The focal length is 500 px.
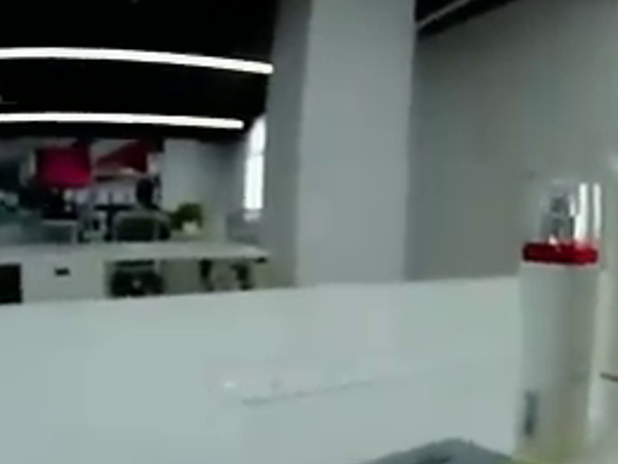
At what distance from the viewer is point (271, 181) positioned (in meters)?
3.184

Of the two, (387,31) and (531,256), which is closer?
(531,256)

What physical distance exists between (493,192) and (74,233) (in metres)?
3.174

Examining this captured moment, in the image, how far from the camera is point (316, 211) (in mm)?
2854

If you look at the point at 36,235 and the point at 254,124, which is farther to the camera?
the point at 254,124

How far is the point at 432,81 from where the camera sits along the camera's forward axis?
12.809 ft

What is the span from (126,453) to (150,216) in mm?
4131

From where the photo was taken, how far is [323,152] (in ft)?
9.381

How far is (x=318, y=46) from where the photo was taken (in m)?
2.834

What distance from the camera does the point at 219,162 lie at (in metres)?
5.207

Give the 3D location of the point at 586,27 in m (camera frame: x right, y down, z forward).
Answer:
(1.588, -1.295, 2.531)

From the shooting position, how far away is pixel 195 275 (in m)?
4.070

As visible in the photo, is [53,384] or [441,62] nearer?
[53,384]

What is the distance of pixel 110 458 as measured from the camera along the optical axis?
0.892 ft

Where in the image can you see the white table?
(34, 401)

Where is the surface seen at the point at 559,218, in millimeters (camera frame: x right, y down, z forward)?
(136, -8, 251)

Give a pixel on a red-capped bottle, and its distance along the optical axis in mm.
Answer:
(559, 318), 244 mm

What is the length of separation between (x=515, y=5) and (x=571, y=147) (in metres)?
1.203

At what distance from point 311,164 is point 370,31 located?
92.6cm
